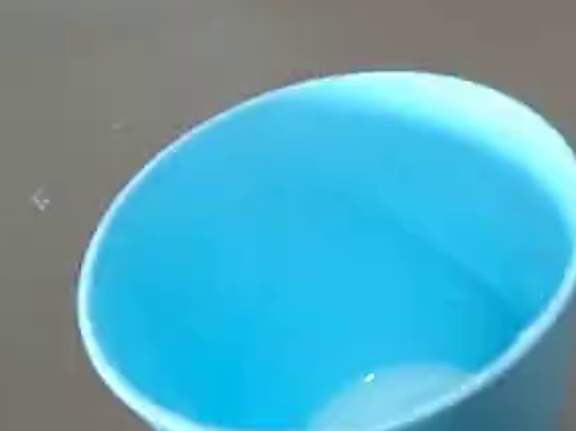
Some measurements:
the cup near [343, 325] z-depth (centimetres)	16.4
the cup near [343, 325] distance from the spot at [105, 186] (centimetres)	14.3
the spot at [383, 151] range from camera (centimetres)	13.9
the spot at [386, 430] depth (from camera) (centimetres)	8.6
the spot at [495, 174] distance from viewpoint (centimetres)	12.8
